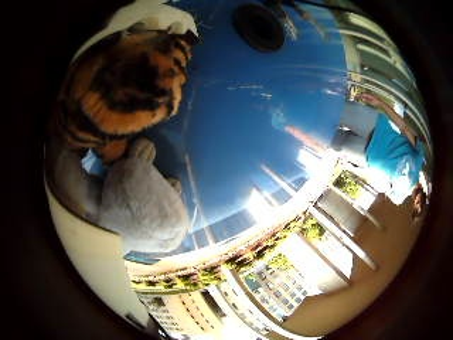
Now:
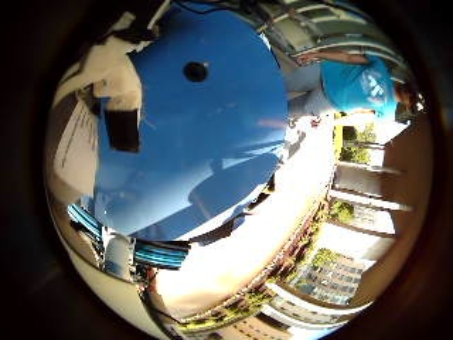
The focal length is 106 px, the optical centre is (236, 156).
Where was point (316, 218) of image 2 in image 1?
[288, 227]
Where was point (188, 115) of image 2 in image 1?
[206, 128]
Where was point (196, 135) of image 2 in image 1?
[209, 173]
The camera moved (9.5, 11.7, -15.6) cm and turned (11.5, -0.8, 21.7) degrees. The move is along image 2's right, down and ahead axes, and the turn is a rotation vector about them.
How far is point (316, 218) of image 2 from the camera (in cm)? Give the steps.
Same point in image 1: (288, 227)
Lens distortion: too large to triangulate
Depth ≈ 388.6 cm
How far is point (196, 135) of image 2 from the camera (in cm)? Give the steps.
Same point in image 1: (209, 173)
Lens distortion: small
Corrected for the turn = (209, 173) rotated by (-11.5, 0.8, -21.7) degrees = (222, 205)
Parallax in y = 205 - 135 = 70 px
Pixels from centre = 205 - 156 = 49 px
Depth = (focal length * move down - pixels from centre * move ahead) / parallax = (106 * 11.7 - 49 * (-15.6)) / 70 = (1240.2 - (-764.4)) / 70 = 2004.6 / 70 = 28.6 cm
